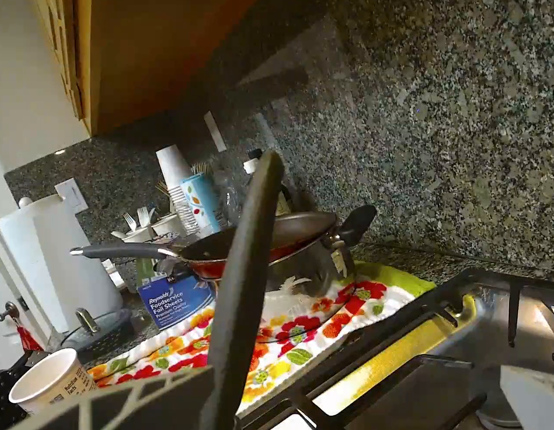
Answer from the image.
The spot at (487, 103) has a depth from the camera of 0.410 m.
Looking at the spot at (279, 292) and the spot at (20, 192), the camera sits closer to the spot at (279, 292).
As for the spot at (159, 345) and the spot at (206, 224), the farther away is the spot at (206, 224).
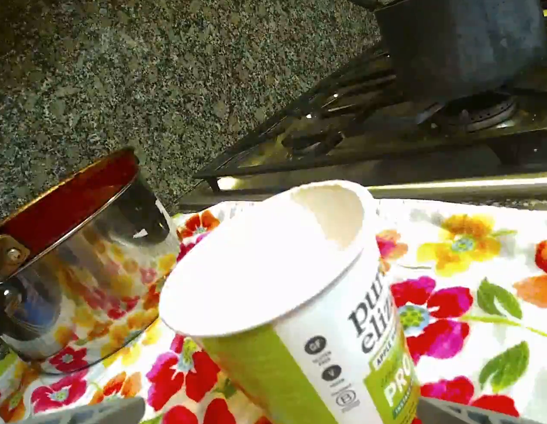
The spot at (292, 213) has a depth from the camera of 0.185 m.
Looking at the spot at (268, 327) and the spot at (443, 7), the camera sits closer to the spot at (268, 327).
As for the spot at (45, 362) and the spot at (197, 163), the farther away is the spot at (197, 163).
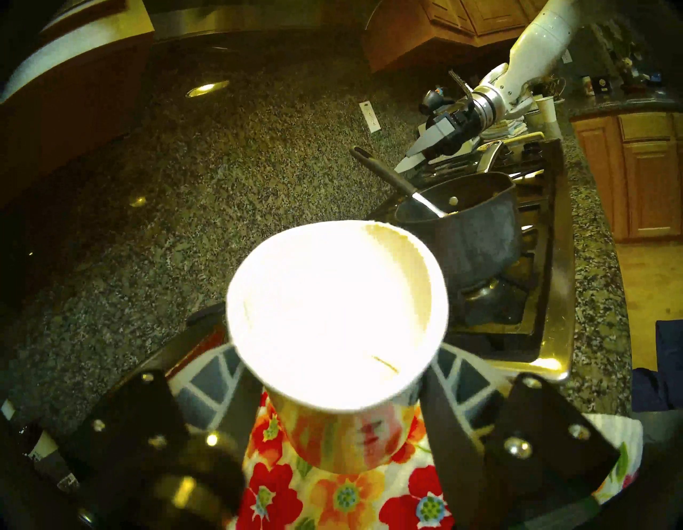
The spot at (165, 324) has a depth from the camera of 0.461 m.
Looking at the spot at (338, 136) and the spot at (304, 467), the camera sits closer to the spot at (304, 467).
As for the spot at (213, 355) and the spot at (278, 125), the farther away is the spot at (278, 125).
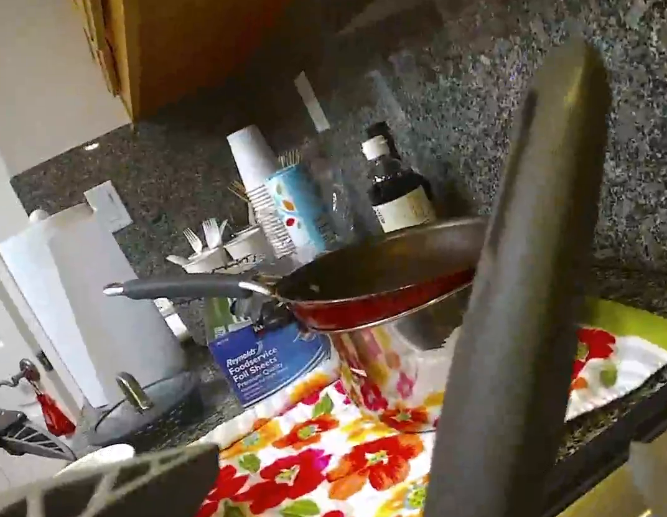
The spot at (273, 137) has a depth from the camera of 1.513 m.
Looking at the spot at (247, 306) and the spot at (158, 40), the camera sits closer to the spot at (247, 306).
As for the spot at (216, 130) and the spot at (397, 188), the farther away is the spot at (216, 130).
